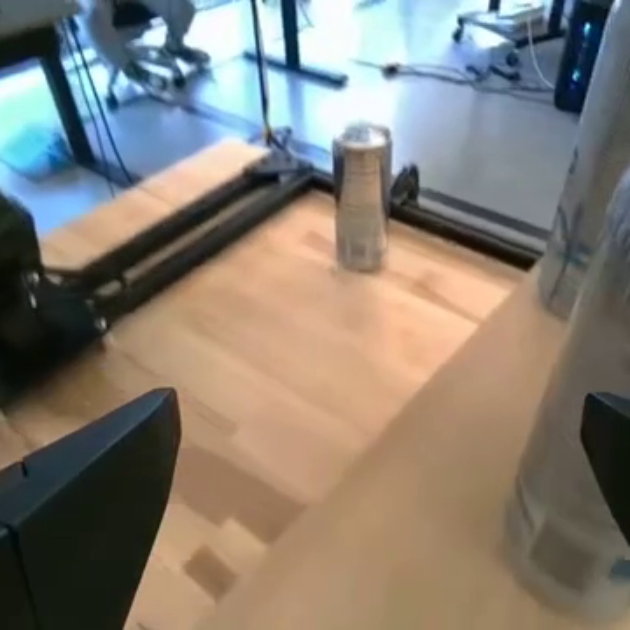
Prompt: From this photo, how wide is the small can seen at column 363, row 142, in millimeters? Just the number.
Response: 50

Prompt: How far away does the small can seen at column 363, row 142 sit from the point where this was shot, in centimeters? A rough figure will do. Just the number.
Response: 50

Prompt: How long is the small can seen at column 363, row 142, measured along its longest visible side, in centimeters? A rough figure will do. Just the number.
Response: 14

